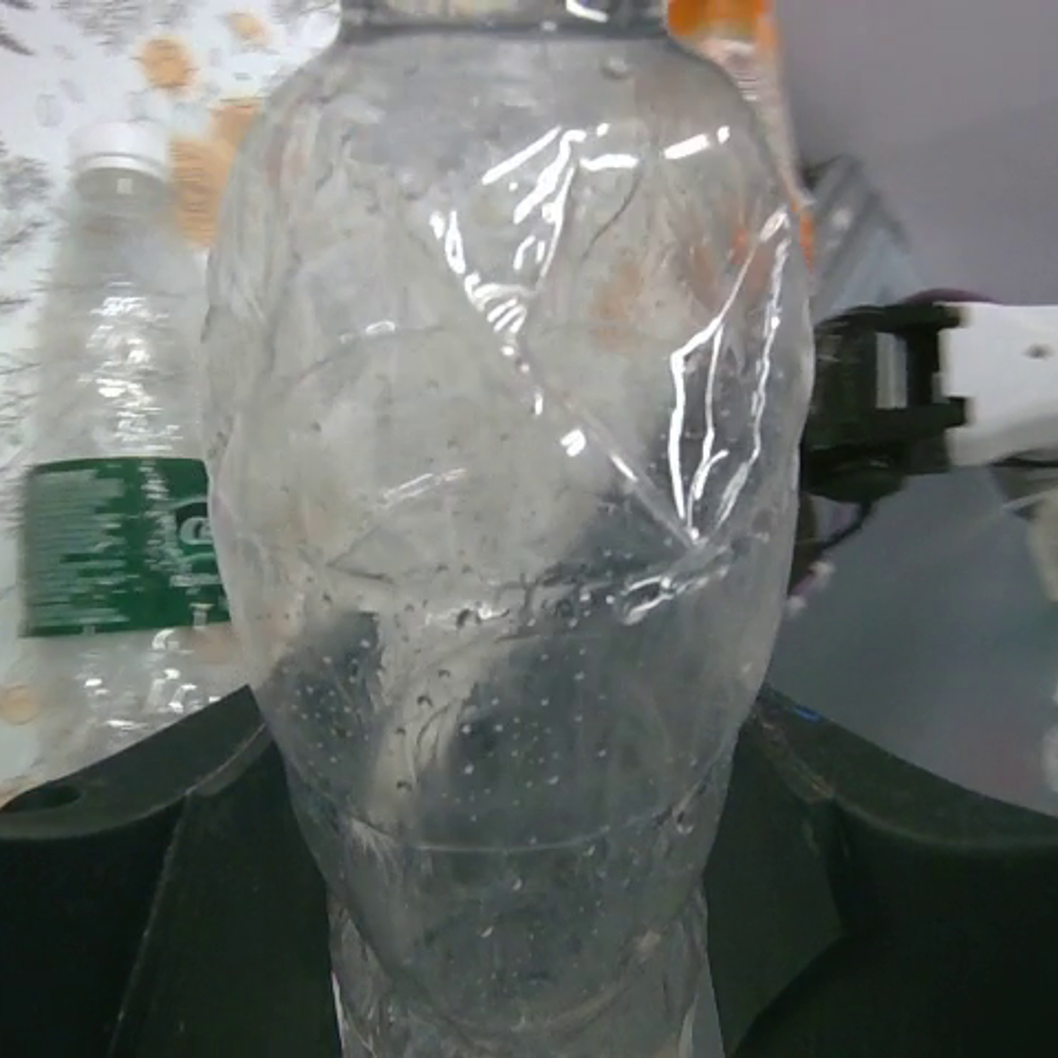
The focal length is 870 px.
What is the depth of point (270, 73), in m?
0.38
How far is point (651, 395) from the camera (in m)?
0.09
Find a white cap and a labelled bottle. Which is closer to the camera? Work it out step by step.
White cap: at (111, 144), depth ≈ 29.9 cm
Labelled bottle: at (126, 627), depth ≈ 26.5 cm
Depths: 26.5 < 29.9
Closer to the camera: labelled bottle
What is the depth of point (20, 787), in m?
0.29
